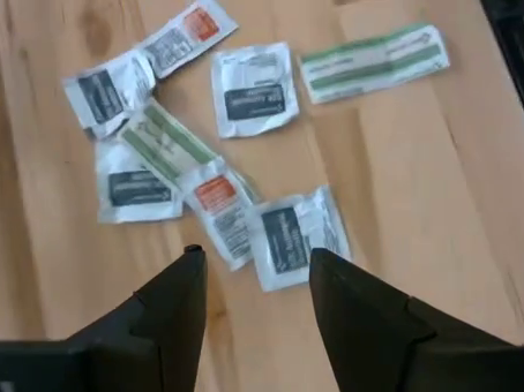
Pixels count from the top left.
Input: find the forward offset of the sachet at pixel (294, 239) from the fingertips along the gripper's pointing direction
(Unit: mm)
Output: 103
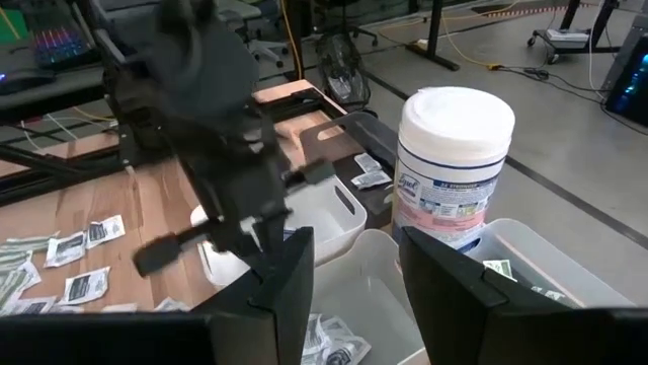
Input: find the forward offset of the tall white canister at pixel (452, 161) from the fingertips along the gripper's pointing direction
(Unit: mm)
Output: 188
